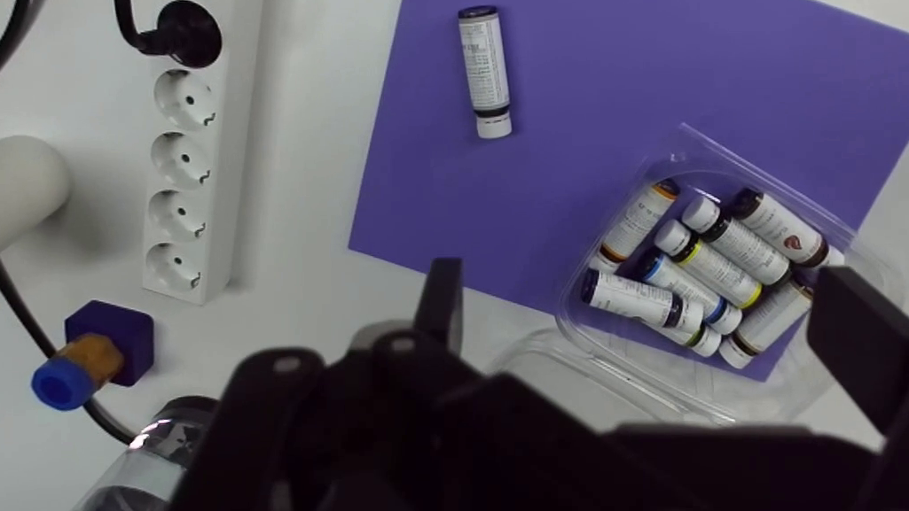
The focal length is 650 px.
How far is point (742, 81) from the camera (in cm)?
40.0
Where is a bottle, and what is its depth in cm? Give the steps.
Location: (725, 233)
Opposite edges: (688, 206), (785, 279)
Span in pixels = √((785 - 688)² + (279 - 206)²) = 121 px
Actual span ≈ 7.9 cm
Distance = focal length · actual span / span in pixels = 650 · 7.9 / 121 = 42.4 cm
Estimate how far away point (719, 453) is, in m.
0.092
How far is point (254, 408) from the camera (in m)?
0.096
